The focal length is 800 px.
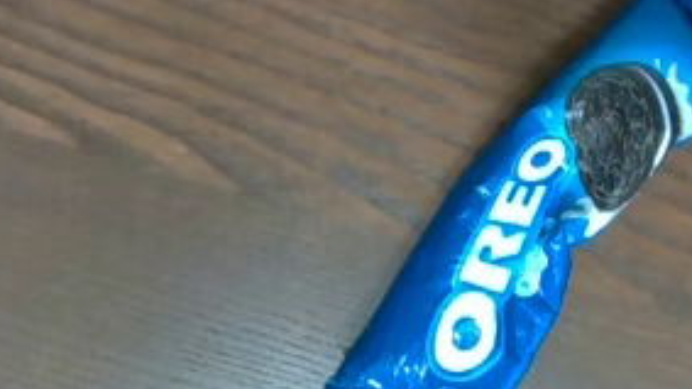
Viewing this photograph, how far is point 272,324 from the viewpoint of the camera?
0.303 m

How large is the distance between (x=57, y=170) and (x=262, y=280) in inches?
3.36

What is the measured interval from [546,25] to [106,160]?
16.9 cm

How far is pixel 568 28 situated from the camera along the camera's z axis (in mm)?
285

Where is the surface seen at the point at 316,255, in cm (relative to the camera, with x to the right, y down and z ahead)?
(-0.9, 2.3, 30.0)

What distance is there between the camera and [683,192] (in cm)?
27.8

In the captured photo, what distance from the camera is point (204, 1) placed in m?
0.307

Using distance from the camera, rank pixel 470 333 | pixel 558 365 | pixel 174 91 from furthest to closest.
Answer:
pixel 174 91 > pixel 558 365 > pixel 470 333

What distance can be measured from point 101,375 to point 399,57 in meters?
0.162

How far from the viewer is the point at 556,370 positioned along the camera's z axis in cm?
28.5

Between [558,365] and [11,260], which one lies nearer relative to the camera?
[558,365]

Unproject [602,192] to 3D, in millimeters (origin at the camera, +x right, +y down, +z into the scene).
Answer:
(85, -1, 254)

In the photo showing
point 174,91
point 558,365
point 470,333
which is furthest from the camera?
point 174,91

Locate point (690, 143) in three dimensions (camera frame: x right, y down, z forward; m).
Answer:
(0.127, -0.019, 0.278)

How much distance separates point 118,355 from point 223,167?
3.19 inches

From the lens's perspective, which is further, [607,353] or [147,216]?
[147,216]

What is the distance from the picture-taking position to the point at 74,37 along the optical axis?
1.033ft

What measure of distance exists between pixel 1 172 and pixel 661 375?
0.841 ft

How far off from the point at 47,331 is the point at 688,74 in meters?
0.249

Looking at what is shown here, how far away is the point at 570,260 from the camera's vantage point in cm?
26.4

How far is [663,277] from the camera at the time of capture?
0.279 m

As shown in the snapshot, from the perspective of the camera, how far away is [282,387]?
0.991 feet

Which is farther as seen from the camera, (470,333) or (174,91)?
(174,91)
